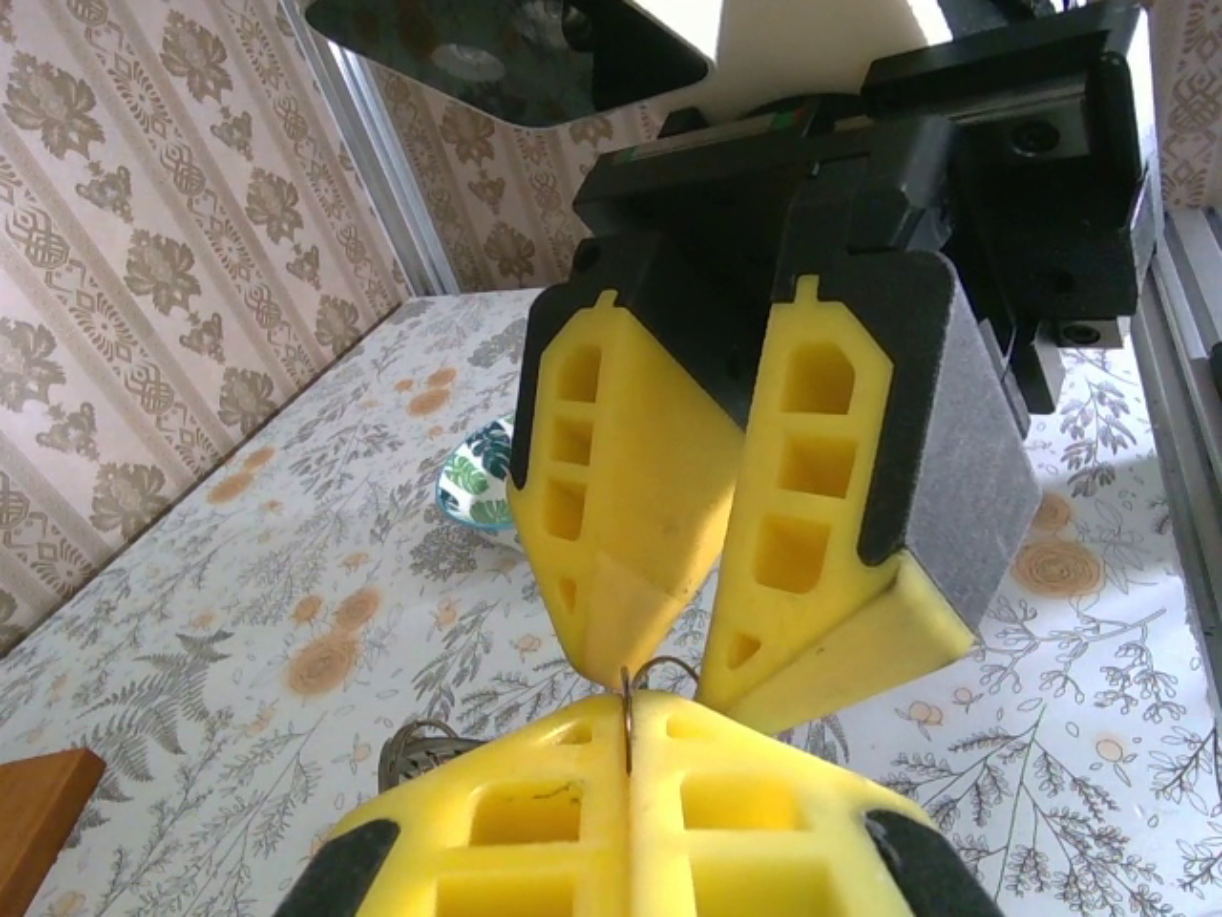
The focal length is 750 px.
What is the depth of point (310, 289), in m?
0.772
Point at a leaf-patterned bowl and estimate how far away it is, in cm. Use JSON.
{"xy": [472, 501], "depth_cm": 47.0}
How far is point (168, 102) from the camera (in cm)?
63.2
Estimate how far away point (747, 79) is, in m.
0.125
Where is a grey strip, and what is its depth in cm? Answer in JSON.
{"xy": [346, 81], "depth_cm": 76.4}
